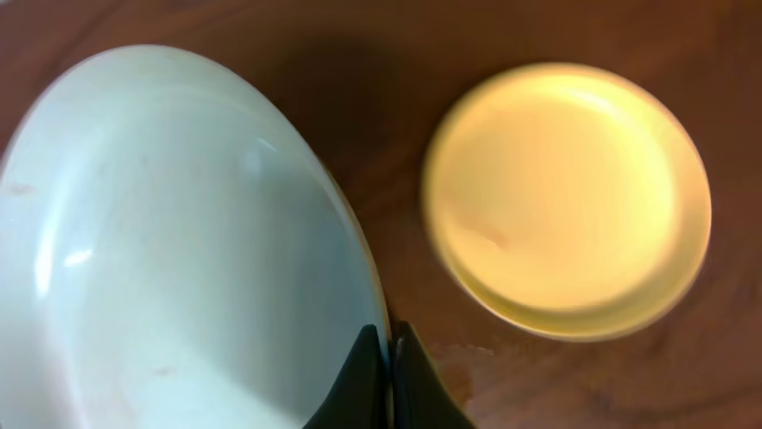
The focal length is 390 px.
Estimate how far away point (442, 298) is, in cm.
27.5
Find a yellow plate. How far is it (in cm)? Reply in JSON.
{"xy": [572, 196], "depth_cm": 28.0}
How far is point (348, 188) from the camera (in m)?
0.298
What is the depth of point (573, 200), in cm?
27.9
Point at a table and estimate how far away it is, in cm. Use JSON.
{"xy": [737, 381], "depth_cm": 24.7}
